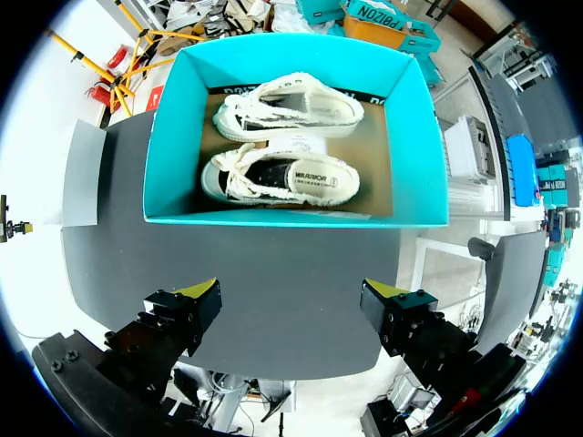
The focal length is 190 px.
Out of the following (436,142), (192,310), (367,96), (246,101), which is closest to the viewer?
(192,310)

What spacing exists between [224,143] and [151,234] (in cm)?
25.8

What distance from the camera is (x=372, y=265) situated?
352mm

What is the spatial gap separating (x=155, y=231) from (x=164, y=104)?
0.272 meters

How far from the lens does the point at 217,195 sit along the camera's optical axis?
0.962ft

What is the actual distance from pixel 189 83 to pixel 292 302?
46.0cm

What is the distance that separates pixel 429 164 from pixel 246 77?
0.349m

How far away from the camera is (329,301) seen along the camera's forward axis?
35.1 cm

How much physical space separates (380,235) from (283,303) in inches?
9.15

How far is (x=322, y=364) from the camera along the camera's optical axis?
355mm

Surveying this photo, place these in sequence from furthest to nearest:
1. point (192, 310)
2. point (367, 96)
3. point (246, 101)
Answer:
point (367, 96), point (246, 101), point (192, 310)

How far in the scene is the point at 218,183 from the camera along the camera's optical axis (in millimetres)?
287

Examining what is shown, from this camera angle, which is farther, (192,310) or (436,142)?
(436,142)

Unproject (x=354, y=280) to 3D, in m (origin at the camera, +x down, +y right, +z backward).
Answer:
(0.127, 0.122, -0.351)

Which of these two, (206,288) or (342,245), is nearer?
(206,288)

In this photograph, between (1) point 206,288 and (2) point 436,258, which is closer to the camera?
(1) point 206,288

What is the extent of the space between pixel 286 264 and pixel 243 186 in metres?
0.169

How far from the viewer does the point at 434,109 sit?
185mm

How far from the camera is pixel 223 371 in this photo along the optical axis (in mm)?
351

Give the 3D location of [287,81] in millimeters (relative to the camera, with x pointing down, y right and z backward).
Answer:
(-209, -8, -245)

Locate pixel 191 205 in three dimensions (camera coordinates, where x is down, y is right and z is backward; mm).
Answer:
(-20, -186, -320)

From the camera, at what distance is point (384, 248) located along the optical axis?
352 millimetres

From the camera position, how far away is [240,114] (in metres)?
0.276
